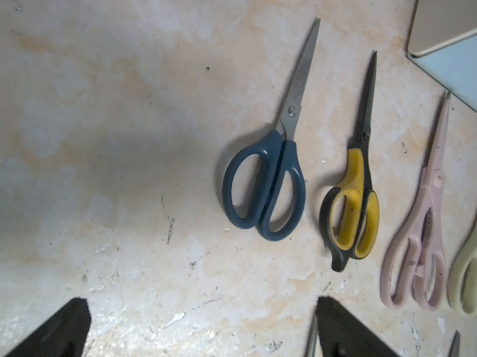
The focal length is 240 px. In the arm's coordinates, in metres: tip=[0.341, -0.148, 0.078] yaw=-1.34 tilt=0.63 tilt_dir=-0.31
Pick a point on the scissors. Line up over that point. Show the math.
Scissors: pixel (276, 149)
Where the gripper would land: (174, 262)
Error right in the image ≈ 0.070 m
Error up in the image ≈ 0.070 m
Image right, in the arm's axes = (cos(yaw), sin(yaw)) = (cos(-1.34), sin(-1.34)) = (0.229, -0.973)
Image up, in the arm's axes = (-sin(yaw), cos(yaw)) = (0.973, 0.229)
Move = error right × image right + error up × image up = 0.070 × (0.229, -0.973) + 0.070 × (0.973, 0.229) = (0.084, -0.052) m
Goal = tip + move = (0.341, -0.148) + (0.084, -0.052) = (0.425, -0.200) m
Distance to move = √(0.084² + (-0.052)²) = 0.099 m
Lined up before moving (within 0.02 m)? 0.099 ≥ 0.02, so no
